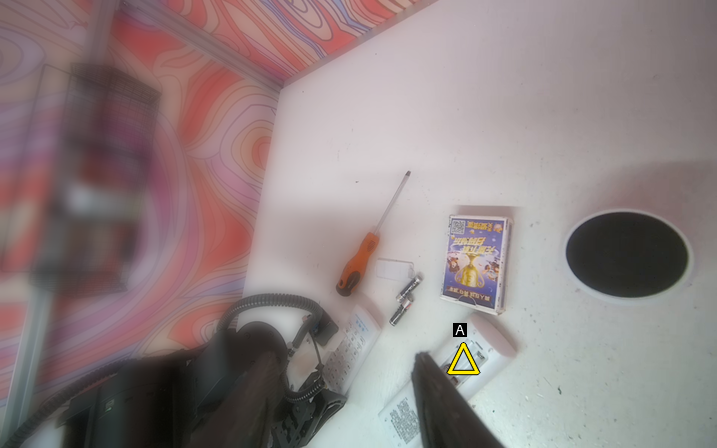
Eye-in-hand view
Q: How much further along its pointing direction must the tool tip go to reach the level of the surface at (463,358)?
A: Around 0.109m
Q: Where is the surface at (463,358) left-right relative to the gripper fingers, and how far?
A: Right by 0.125m
